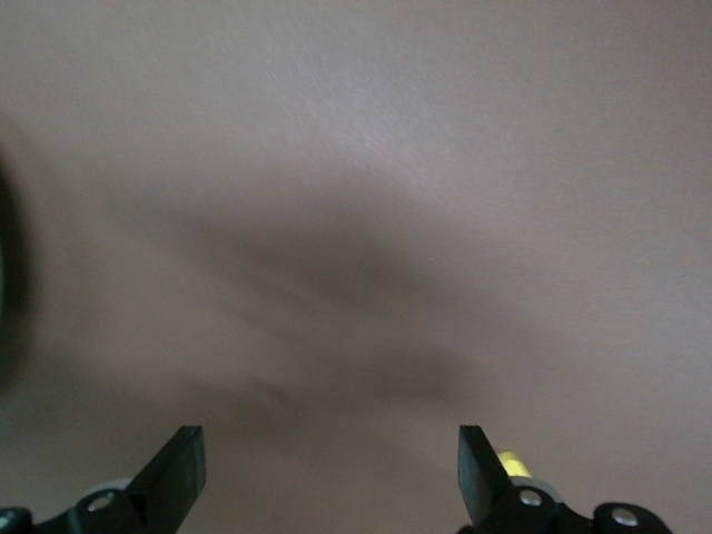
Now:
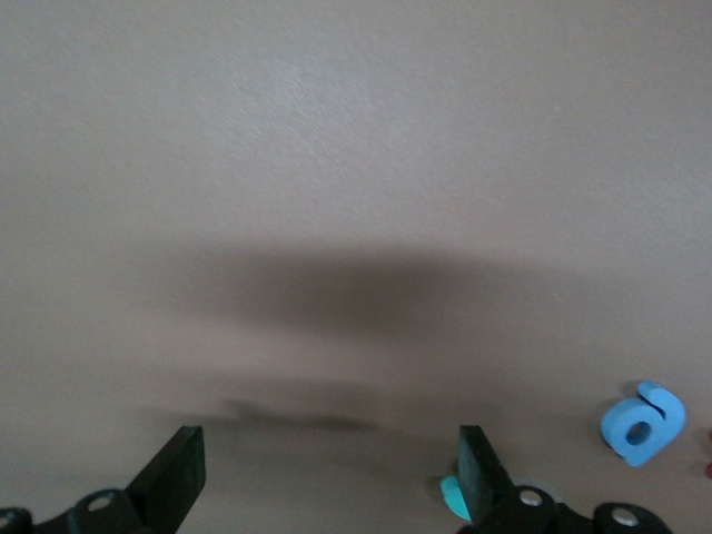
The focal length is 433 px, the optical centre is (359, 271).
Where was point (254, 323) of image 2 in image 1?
[386, 518]
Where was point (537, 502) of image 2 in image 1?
on the gripper
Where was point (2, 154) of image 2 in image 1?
[255, 361]
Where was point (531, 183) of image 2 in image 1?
[611, 486]
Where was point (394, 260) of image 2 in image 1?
hidden
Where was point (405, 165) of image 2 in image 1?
[534, 452]
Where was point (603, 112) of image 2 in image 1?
[677, 459]
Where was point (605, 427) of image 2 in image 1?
out of view
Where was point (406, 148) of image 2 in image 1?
[539, 442]
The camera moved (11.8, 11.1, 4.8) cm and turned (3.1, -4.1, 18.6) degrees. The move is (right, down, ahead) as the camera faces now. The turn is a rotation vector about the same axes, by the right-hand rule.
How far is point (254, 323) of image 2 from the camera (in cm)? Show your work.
Same point in image 1: (386, 518)
Lens distortion: small
Without the rotation = (386, 518) rotated by (-3.1, 4.1, -18.6) degrees = (503, 525)
Shift in x = 503 - 254 = 249 px
Pixels from centre = 503 - 359 = 144 px
Depth = (focal length * move right - pixels from centre * move ahead) / shift = (433 * 11.8 - 144 * 4.8) / 249 = (5109.4 - 691.2) / 249 = 4418.2 / 249 = 17.7 cm
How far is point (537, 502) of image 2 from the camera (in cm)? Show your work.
Same point in image 1: it moves with the camera, so can't triangulate
Depth by eye ≈ 10.1 cm
